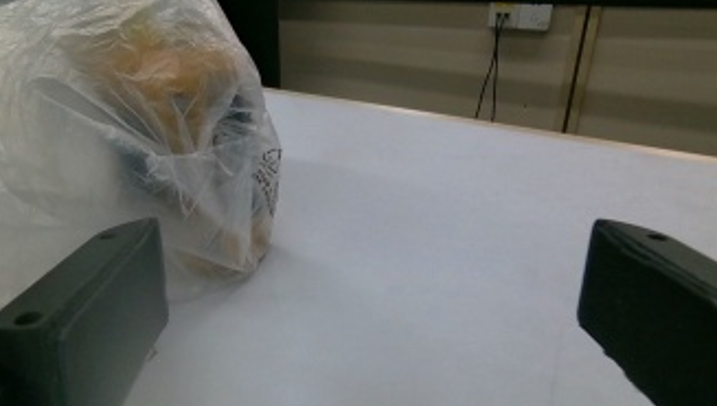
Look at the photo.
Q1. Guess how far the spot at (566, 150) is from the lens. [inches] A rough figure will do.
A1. 18

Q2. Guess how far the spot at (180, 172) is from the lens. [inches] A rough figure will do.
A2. 8

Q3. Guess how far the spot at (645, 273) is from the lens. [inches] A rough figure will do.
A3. 3

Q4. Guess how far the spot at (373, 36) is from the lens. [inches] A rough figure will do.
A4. 66

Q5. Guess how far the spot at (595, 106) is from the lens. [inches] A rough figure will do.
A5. 59

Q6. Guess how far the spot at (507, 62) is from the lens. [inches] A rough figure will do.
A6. 60

